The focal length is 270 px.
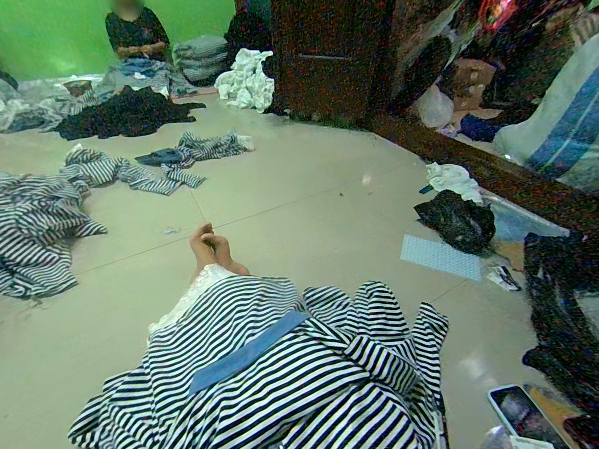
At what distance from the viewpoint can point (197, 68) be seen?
7.225ft

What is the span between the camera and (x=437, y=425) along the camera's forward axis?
51.9 cm

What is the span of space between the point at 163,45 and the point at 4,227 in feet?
6.979

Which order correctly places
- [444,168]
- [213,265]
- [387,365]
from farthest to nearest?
[444,168] > [213,265] > [387,365]

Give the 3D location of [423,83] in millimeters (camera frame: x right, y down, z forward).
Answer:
(546, -620, 1187)

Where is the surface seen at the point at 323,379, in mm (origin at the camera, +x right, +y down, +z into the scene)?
(38, 252, 438)

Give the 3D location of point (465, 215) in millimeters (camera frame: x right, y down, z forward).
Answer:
(527, -28, 855)

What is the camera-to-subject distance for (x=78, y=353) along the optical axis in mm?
638

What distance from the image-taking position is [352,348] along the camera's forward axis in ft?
1.530

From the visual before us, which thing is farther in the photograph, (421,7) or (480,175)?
(480,175)

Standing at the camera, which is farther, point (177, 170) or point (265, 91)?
point (265, 91)

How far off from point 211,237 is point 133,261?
1.056 ft

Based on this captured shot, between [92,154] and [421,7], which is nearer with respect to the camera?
[421,7]

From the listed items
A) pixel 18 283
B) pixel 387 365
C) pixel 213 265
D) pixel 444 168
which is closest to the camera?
pixel 387 365

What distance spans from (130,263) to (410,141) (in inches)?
54.43

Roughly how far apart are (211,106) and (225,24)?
793mm

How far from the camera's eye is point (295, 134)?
154.2cm

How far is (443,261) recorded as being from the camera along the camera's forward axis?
846 mm

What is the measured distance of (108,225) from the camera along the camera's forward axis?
0.965 m

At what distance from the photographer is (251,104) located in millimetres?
1896

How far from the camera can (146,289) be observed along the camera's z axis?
758mm

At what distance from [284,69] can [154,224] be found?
1.217m

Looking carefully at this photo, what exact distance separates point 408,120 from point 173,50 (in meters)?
2.020
